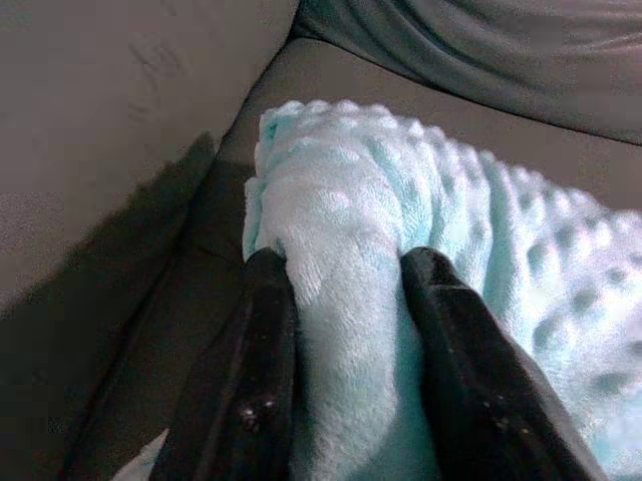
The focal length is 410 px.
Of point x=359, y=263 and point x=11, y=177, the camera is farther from point x=11, y=177.
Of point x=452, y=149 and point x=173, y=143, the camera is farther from point x=173, y=143.
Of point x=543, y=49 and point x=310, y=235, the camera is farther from point x=543, y=49.
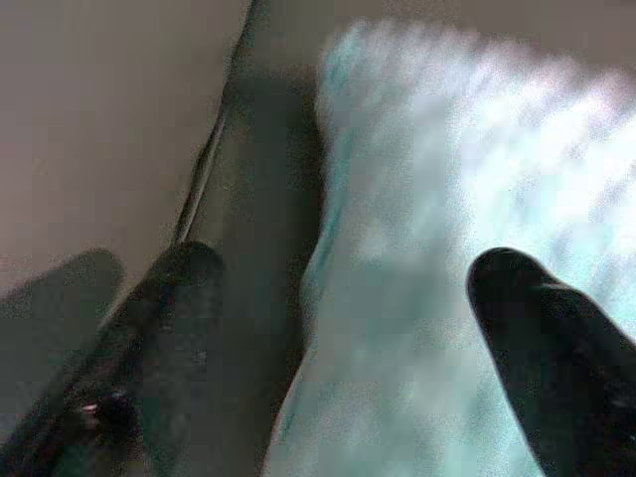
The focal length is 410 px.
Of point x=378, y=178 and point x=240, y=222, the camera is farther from point x=240, y=222.
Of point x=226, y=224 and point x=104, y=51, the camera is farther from point x=226, y=224.
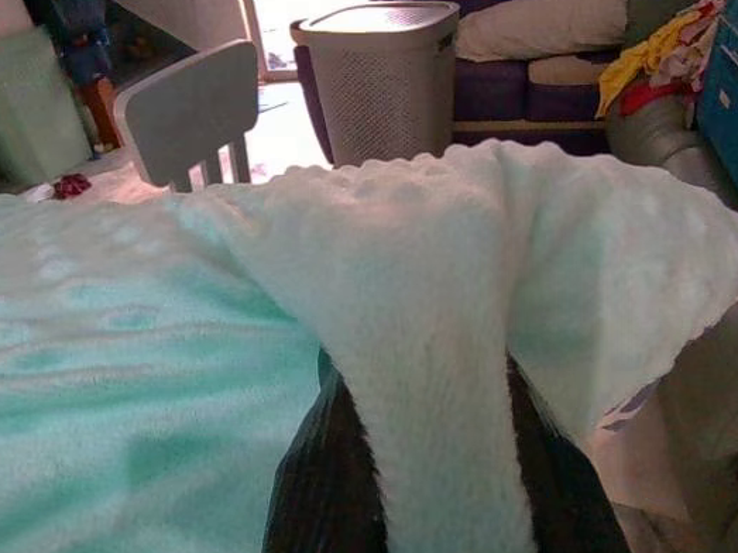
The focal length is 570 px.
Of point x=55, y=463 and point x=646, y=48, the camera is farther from point x=646, y=48.
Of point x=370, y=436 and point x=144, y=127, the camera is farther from point x=144, y=127.
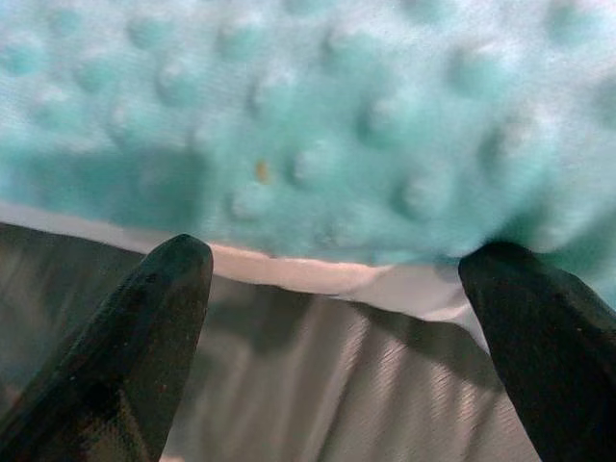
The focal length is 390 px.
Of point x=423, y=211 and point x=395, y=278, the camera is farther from point x=395, y=278.
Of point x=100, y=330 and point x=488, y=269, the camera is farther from point x=488, y=269.
